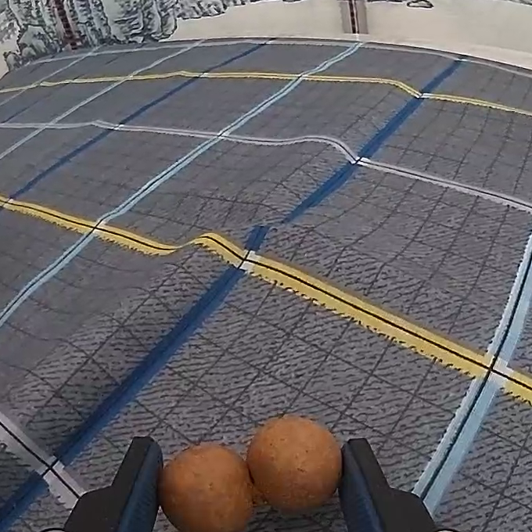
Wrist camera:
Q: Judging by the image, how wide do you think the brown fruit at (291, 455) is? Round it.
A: 2 cm
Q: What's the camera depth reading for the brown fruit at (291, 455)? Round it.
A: 11 cm
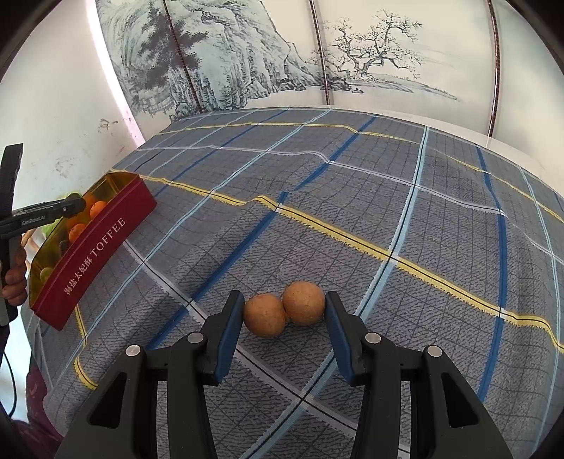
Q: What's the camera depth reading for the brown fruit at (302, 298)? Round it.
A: 11 cm
